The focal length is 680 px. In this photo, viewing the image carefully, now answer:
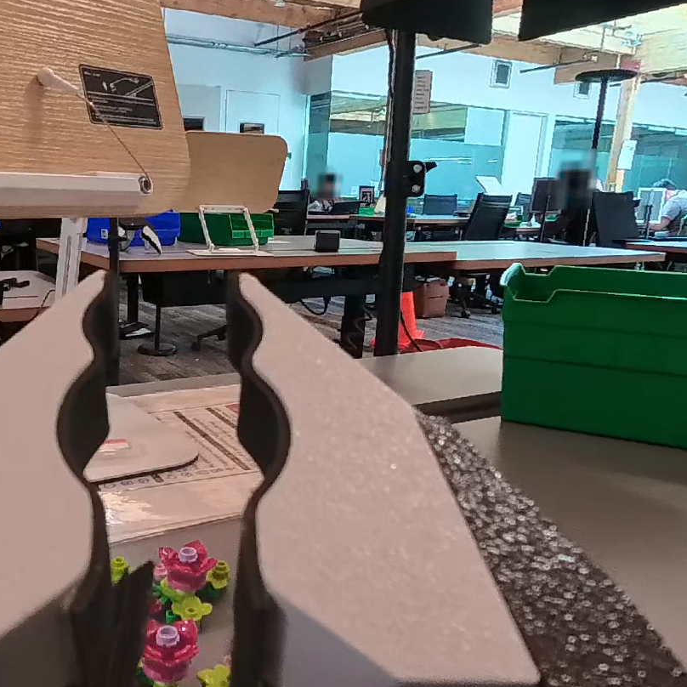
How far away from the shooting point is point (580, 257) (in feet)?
9.20

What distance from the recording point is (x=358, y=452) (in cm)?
9.2

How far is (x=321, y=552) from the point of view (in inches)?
3.02

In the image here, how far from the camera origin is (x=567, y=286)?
71.6cm

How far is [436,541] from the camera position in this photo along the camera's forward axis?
0.08 meters

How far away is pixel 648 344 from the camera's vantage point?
52.0 cm

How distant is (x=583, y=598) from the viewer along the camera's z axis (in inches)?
3.11
